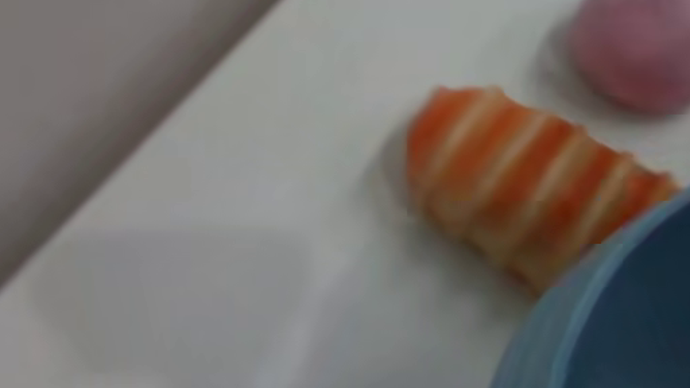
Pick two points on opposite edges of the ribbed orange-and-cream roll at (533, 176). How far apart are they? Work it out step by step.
Physical span ≈ 5.9 cm
Edge pixels: (489, 258), (564, 120)
Span in the image = sqrt((564 - 489)^2 + (258 - 120)^2) = 157 px
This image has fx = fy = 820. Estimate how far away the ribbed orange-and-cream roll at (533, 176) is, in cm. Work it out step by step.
Depth = focal length * physical span / span in the image = 820 * 5.9 / 157 = 30.8 cm
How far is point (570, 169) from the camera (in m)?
0.295
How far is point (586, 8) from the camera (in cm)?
34.7
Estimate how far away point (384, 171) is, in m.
0.342
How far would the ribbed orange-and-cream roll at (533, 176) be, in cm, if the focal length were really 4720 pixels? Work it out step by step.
Depth = focal length * physical span / span in the image = 4720 * 5.9 / 157 = 177.4 cm
